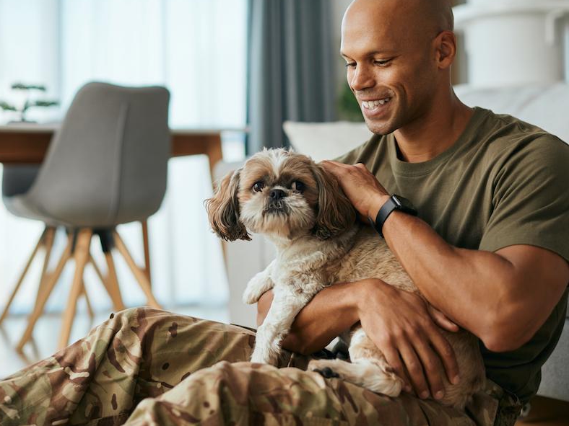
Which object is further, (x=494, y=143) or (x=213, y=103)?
(x=213, y=103)

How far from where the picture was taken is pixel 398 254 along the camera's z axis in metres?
1.45

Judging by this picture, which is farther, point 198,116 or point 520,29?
point 198,116

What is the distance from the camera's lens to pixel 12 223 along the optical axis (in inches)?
228

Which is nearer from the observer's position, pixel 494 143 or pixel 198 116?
pixel 494 143

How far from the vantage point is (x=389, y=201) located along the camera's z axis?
1.50 metres

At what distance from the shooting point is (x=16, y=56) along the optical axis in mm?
5851

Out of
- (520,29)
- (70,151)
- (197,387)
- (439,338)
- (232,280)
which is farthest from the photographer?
(520,29)

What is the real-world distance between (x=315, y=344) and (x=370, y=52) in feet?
2.15

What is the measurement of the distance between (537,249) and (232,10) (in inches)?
215

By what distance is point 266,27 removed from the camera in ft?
20.9

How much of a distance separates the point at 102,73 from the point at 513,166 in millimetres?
5080

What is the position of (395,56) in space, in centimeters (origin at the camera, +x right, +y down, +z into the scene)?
(25, -35, 163)

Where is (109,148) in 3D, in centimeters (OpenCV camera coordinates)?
(-90, -33, 385)

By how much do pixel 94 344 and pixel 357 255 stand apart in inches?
23.3

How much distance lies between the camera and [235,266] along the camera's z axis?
2.96 m

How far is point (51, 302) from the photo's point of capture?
5848mm

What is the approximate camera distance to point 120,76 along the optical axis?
6.13 metres

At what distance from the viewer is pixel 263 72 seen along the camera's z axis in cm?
634

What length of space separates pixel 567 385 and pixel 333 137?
1.32 m

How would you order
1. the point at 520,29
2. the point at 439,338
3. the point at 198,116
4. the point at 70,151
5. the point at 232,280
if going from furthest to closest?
the point at 198,116 → the point at 520,29 → the point at 70,151 → the point at 232,280 → the point at 439,338

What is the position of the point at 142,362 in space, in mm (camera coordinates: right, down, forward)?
(-291, 307, 1532)

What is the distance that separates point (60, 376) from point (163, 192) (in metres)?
2.71
